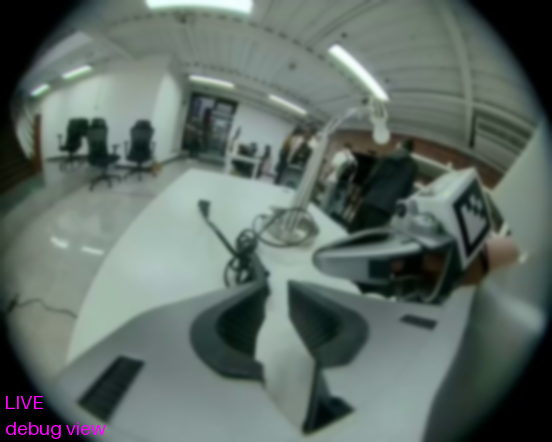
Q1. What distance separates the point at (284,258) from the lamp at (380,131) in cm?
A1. 42

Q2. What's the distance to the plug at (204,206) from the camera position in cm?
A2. 27

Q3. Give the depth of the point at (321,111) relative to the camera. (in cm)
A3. 332

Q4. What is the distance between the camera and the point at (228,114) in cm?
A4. 382

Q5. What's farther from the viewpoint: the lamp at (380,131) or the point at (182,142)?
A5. point at (182,142)

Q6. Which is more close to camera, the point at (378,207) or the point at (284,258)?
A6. point at (284,258)

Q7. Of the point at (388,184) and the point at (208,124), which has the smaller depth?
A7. point at (388,184)

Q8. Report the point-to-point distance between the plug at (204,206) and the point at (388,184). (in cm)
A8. 156

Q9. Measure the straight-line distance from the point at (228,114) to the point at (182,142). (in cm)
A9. 193

